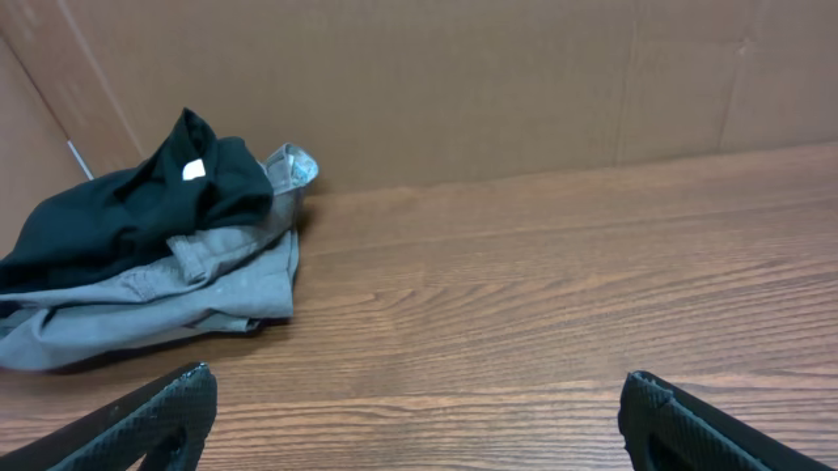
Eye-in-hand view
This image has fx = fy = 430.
The dark cloth @ 97,230 is located 394 millimetres from the end effector's fingertips.
The left/right displacement of the fabric @ 214,288 relative to the tool tip is 172 millimetres to the left.
Moving straight along its axis, the tool tip reaches the level of the fabric @ 214,288 after 224 millimetres.
